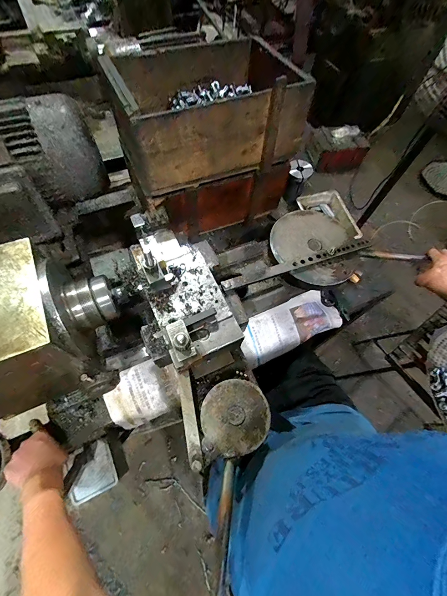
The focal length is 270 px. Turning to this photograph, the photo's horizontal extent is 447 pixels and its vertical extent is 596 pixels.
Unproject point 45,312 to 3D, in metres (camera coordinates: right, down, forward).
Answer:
(-0.206, 0.017, 0.314)

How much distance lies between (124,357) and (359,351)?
1279 millimetres

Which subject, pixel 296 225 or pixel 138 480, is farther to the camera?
pixel 138 480

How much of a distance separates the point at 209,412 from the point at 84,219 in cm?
113.9

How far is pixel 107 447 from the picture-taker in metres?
0.568

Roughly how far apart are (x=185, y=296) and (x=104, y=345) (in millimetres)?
184

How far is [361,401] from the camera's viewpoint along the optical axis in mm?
1310

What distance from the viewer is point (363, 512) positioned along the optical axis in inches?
8.43

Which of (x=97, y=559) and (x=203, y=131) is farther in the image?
(x=97, y=559)

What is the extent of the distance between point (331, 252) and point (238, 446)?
15.56 inches

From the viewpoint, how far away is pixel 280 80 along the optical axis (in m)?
0.471

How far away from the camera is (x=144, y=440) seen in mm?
1154

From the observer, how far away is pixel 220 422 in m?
0.389

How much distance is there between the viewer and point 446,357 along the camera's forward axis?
71.2 centimetres

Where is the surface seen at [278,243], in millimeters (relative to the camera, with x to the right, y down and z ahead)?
(114, -113, 566)

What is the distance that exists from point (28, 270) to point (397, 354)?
32.34 inches

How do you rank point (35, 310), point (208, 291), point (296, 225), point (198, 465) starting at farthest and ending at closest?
point (296, 225), point (208, 291), point (198, 465), point (35, 310)

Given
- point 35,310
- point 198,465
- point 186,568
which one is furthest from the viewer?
point 186,568

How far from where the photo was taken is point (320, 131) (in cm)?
192.2

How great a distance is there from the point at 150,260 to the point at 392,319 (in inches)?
62.34

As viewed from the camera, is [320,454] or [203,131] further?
[203,131]

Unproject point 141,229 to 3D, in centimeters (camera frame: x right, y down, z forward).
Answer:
(-15.8, -13.3, 52.5)

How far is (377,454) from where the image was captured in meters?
0.275
